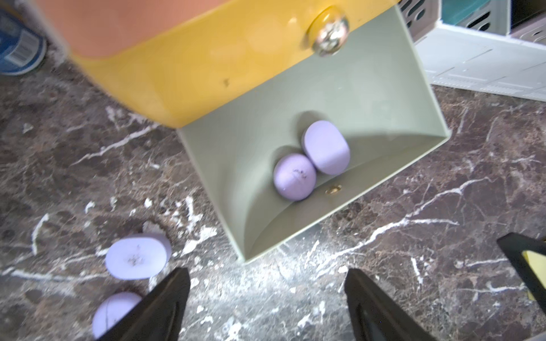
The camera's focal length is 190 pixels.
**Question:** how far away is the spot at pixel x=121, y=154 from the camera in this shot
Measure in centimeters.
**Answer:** Looks like 22.1 centimeters.

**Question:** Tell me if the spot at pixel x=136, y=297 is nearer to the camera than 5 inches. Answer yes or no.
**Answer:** no

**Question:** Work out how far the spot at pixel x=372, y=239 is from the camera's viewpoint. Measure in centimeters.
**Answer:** 26.6 centimeters.

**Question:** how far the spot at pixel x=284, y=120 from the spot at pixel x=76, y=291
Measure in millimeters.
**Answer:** Approximately 298 millimeters.

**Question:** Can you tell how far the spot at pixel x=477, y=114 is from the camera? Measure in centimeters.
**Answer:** It's 29.3 centimeters away.

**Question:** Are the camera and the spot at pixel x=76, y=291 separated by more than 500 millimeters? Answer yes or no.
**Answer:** no

